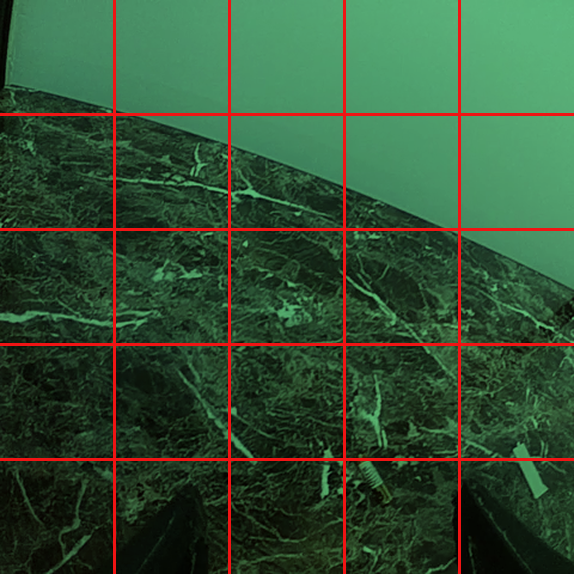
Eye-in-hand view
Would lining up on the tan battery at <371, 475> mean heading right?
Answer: Yes.
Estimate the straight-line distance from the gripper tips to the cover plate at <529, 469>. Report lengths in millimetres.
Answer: Close to 383 millimetres.
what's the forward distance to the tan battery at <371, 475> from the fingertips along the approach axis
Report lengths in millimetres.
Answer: Estimated 142 millimetres.
